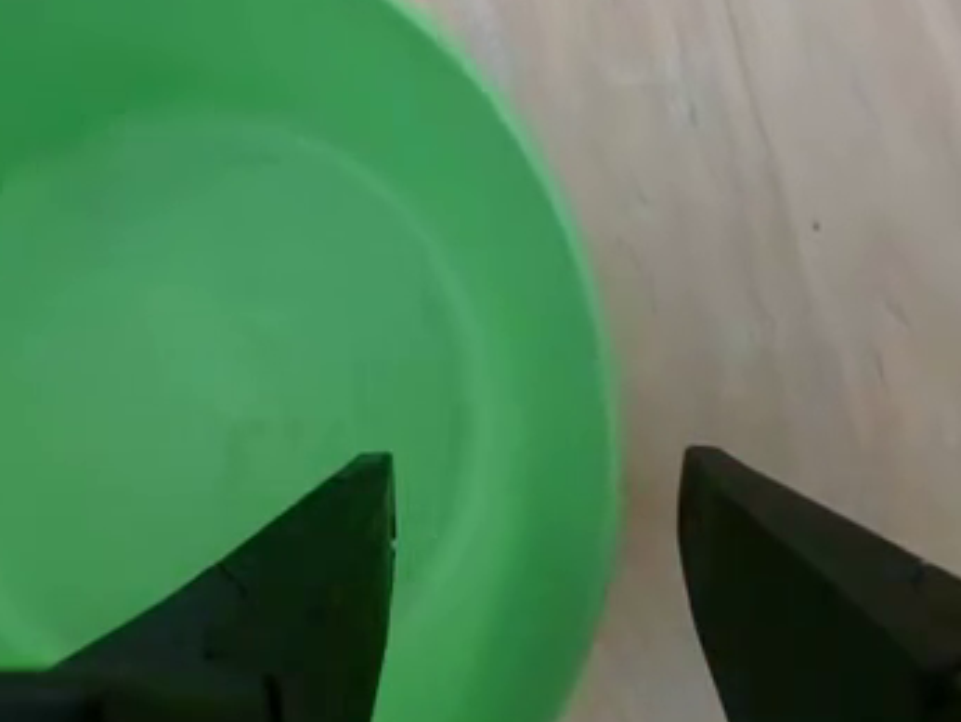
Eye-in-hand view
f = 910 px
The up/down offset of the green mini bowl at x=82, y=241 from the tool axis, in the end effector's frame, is 20 millimeters up.
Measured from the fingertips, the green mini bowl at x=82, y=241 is 78 millimeters away.
